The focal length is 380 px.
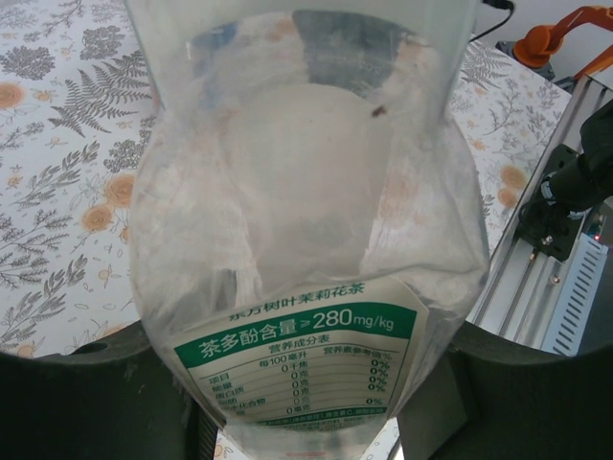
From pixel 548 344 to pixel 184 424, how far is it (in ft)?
1.51

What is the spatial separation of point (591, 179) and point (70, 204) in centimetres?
59.6

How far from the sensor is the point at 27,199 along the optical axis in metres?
0.39

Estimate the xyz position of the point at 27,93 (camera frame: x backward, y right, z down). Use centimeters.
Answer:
(-44.4, -33.0, -16.4)

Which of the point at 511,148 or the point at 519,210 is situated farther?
the point at 511,148

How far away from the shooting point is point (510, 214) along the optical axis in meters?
0.50

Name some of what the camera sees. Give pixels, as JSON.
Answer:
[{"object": "slim clear bottle", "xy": [306, 240]}]

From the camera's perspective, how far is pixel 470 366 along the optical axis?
0.201 ft

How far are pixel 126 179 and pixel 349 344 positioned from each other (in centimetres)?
42.7

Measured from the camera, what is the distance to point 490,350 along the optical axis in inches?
2.85

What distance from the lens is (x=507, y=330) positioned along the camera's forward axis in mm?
422

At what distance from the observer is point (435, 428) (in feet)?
0.26

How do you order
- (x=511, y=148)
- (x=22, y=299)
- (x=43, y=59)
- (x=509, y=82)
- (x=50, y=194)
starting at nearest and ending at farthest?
1. (x=22, y=299)
2. (x=50, y=194)
3. (x=43, y=59)
4. (x=511, y=148)
5. (x=509, y=82)

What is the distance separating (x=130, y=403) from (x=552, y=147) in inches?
26.55

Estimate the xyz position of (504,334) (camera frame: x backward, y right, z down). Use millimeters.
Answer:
(-419, 227, 117)

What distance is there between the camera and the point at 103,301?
1.175ft

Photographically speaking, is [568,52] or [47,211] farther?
[568,52]

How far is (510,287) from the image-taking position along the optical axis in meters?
0.45
